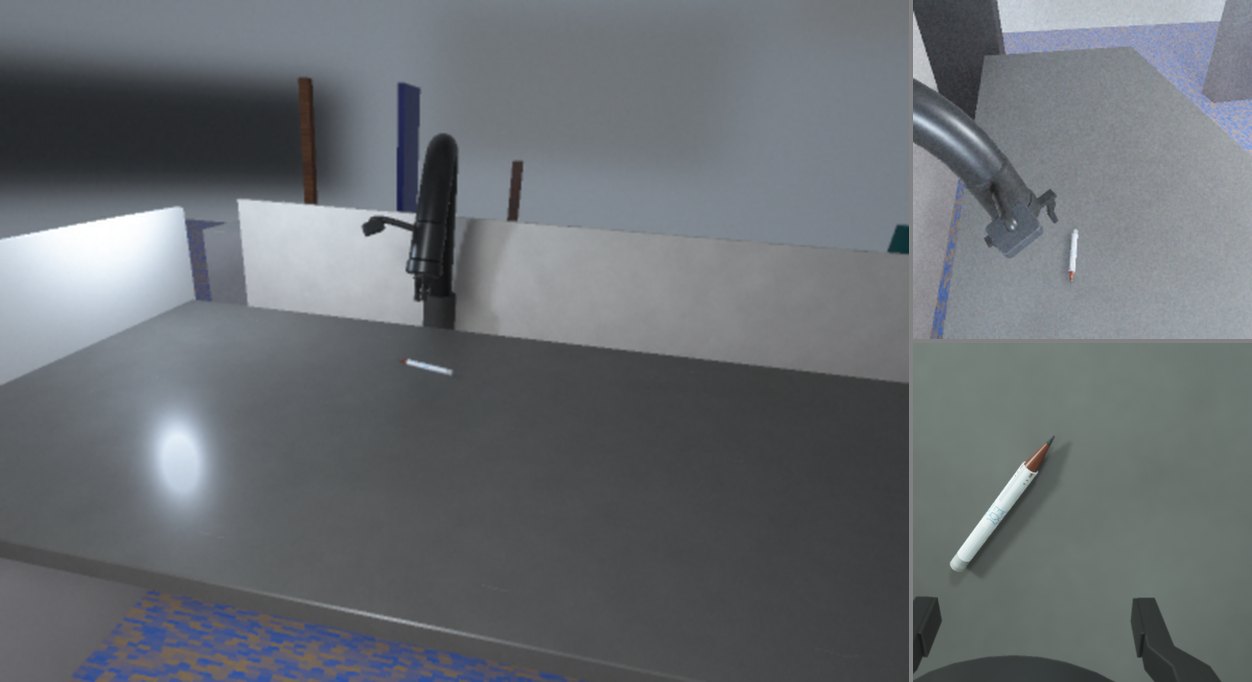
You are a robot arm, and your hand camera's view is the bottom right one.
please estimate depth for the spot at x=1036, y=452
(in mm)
252
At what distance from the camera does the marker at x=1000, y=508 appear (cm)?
26.7
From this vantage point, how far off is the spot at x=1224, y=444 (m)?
0.227
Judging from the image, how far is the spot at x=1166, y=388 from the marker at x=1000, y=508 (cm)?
12.7
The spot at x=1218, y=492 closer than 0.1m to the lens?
No
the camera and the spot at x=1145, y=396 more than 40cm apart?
No
